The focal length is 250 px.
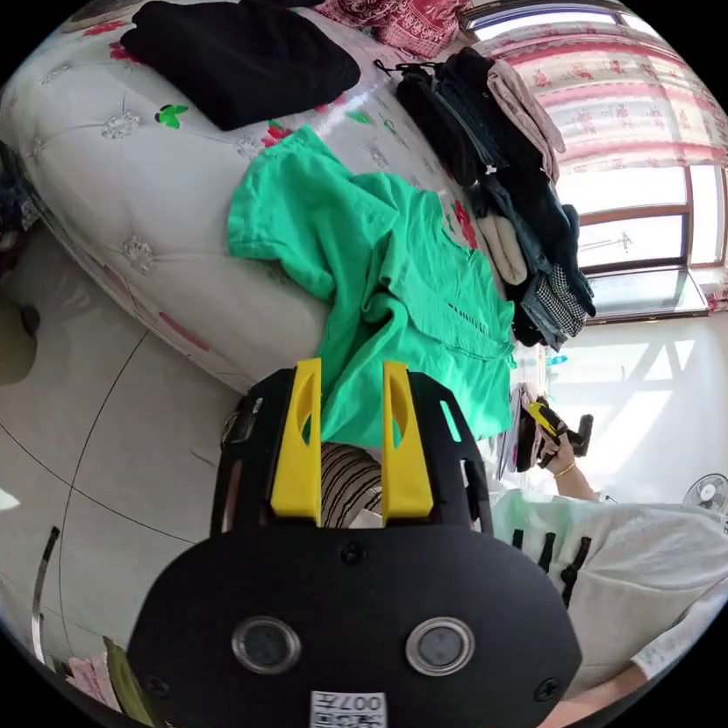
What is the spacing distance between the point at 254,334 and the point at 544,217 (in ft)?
2.808

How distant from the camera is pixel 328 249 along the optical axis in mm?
212

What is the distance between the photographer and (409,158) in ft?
1.317

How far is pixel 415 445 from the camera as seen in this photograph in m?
0.079

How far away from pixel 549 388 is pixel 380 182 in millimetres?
2621

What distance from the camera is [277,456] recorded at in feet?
0.237

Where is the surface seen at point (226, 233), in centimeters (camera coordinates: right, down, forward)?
(-10.7, -10.2, 15.9)

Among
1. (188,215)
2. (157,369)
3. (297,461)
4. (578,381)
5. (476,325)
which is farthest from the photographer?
(578,381)

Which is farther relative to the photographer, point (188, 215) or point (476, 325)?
point (476, 325)

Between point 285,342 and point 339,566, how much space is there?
182 mm

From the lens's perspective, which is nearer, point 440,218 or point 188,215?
point 188,215

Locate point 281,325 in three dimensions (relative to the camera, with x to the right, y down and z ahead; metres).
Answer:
(-0.068, -0.032, 0.198)

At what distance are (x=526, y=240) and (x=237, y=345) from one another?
0.875 m

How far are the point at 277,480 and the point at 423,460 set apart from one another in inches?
1.80

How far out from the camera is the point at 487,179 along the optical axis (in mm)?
645

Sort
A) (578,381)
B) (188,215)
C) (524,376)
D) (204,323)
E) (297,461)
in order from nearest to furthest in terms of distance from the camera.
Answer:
(297,461), (188,215), (204,323), (524,376), (578,381)

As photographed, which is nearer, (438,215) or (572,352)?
(438,215)

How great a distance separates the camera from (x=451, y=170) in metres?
0.599

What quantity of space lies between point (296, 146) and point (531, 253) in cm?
81.5

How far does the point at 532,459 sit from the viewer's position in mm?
897

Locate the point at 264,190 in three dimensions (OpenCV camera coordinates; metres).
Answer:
(-0.086, -0.150, 0.172)

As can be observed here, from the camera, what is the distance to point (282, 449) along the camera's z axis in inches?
2.94

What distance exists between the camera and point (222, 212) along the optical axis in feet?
0.506
